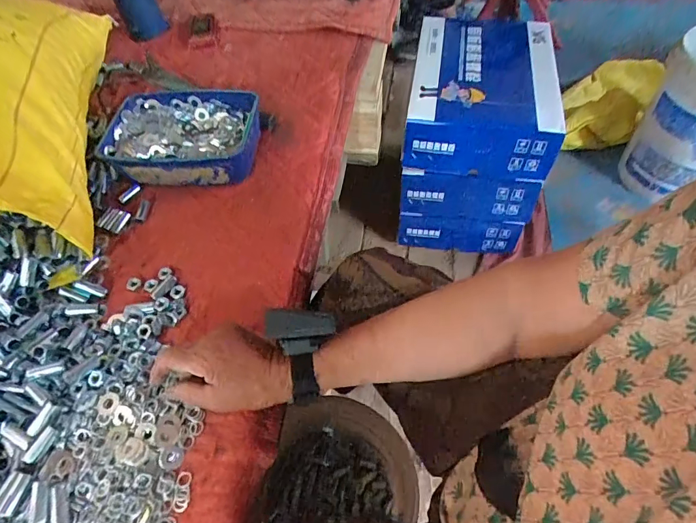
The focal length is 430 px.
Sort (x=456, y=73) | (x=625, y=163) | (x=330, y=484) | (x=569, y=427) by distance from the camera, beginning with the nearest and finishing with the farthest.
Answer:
(x=569, y=427)
(x=330, y=484)
(x=456, y=73)
(x=625, y=163)

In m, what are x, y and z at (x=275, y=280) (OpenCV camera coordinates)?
(-0.087, 0.022, 0.520)

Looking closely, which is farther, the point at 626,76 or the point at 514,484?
the point at 626,76

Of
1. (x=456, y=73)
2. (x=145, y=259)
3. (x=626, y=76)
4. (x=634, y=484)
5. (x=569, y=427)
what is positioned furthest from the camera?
(x=626, y=76)

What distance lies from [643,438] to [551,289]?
0.471 feet

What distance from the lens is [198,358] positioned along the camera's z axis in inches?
15.65

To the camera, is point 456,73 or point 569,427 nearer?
point 569,427

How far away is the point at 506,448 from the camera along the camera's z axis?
1.377ft

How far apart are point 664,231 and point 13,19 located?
76.3 centimetres

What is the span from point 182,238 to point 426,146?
50.2cm

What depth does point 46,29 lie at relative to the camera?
23.56 inches

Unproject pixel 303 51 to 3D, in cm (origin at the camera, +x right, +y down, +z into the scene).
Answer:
(-9.1, -43.1, 88.9)

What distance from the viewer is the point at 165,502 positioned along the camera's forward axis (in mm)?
387

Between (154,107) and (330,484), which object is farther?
(330,484)

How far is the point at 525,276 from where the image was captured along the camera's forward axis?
0.41 metres

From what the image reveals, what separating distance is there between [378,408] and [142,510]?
0.37m

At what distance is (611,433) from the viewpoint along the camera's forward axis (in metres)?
0.28

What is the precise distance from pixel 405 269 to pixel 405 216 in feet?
1.75

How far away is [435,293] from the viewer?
438 millimetres

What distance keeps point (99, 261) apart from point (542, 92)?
100.2 cm

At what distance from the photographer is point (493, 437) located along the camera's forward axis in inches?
17.22

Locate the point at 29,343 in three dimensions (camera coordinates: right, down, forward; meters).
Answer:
(-0.336, 0.086, 0.455)

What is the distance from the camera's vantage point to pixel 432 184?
0.93 meters
